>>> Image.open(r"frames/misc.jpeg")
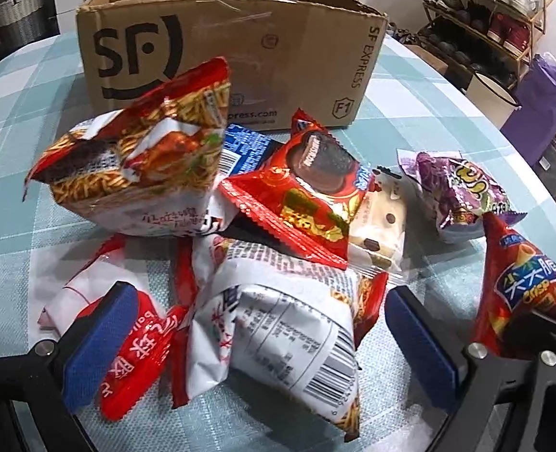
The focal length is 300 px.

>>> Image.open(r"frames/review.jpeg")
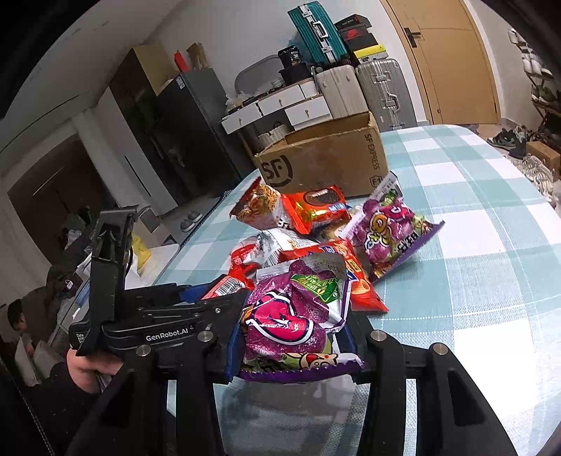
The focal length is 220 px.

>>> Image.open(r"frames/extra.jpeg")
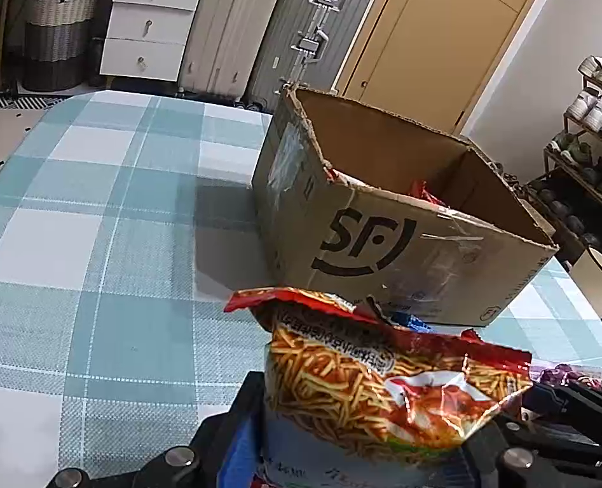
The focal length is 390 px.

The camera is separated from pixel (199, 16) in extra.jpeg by 167.4 cm.
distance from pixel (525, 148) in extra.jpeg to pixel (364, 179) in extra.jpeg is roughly 281.0 cm
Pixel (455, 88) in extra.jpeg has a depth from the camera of 307.7 cm.
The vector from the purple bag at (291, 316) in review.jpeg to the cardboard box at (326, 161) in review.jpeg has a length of 27.0 cm.
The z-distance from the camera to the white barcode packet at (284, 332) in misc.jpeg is 10.9 cm.
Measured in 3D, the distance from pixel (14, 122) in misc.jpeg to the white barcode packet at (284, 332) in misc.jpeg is 37.1 cm.
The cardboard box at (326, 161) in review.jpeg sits 30.5 cm from the camera.
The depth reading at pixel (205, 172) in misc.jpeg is 11.3 cm.
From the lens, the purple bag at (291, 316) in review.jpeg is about 8.9 cm away.
